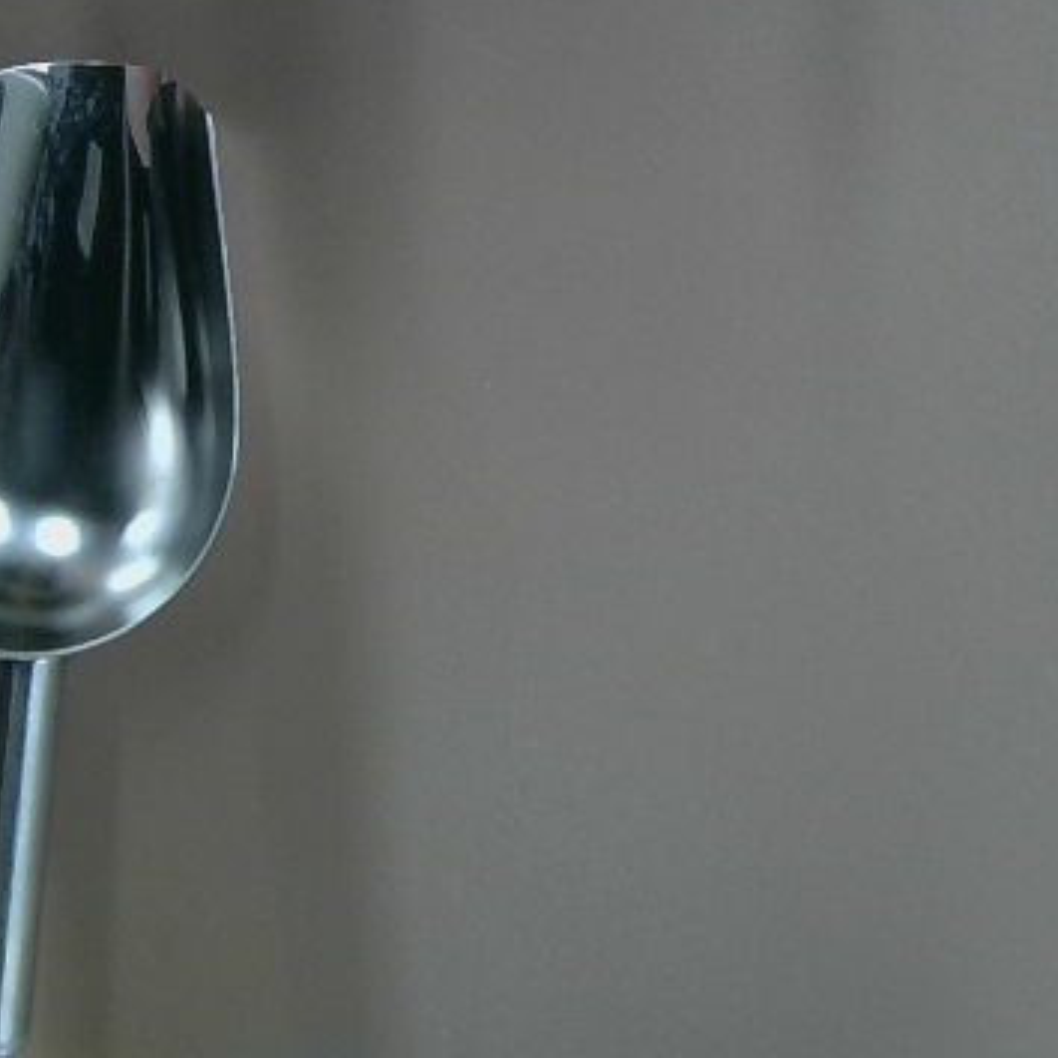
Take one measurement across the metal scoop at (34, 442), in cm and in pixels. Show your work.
True span ≈ 21.6 cm
Opposite edges: (34, 67), (34, 936)
Apparent span = 936 - 67 = 869 px
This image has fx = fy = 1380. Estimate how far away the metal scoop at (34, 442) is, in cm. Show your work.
Distance = focal length × true span / apparent span = 1380 × 21.6 / 869 = 34.3 cm
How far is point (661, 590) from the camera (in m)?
0.371
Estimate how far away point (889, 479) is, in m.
0.367
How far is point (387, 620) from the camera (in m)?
0.374
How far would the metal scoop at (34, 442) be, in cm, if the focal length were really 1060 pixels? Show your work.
Distance = focal length × true span / apparent span = 1060 × 21.6 / 869 = 26.3 cm
